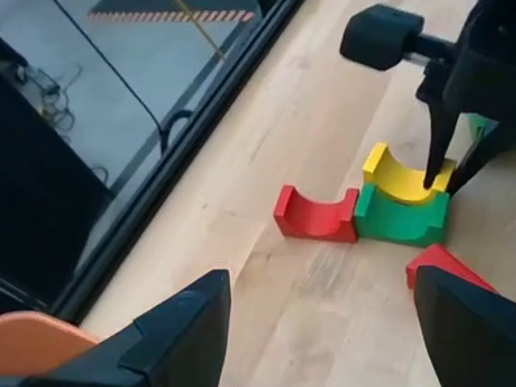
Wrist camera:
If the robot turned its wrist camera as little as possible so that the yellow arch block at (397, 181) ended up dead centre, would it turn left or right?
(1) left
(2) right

2

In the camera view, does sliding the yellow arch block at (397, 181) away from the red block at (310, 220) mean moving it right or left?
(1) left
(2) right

2

